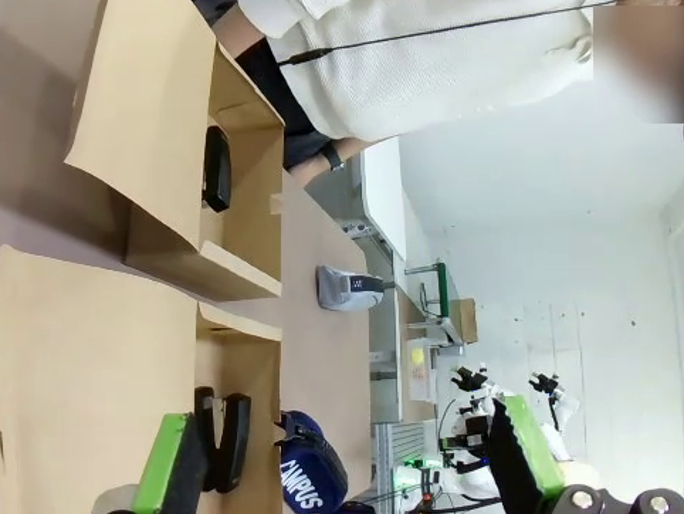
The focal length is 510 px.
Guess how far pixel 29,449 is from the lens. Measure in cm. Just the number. 23.9
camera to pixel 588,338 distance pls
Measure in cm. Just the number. 338.1
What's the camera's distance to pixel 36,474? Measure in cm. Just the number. 23.8
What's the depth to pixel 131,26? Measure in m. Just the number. 0.318
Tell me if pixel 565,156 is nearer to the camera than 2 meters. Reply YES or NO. NO
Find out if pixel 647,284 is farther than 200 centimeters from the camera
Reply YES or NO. YES
